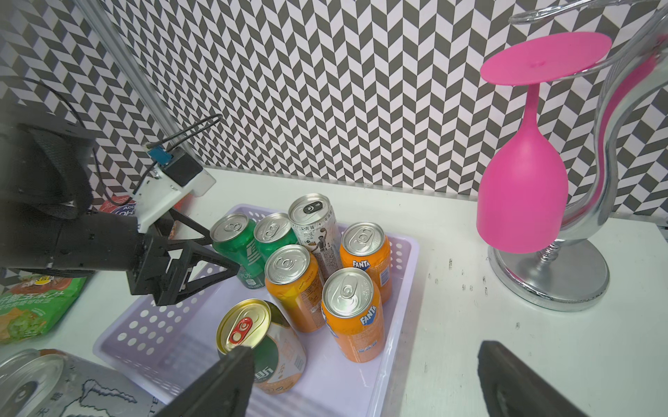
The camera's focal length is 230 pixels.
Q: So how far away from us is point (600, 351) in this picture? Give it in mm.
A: I'd estimate 278 millimetres.
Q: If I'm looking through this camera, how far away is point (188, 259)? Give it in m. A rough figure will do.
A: Depth: 0.27 metres.
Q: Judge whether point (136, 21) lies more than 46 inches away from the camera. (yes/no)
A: No.
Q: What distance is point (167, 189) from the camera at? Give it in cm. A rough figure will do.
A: It's 26 centimetres away.
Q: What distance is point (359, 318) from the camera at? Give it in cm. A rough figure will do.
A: The depth is 23 centimetres.
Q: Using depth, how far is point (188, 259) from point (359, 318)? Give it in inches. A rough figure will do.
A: About 8 inches, straight-line.
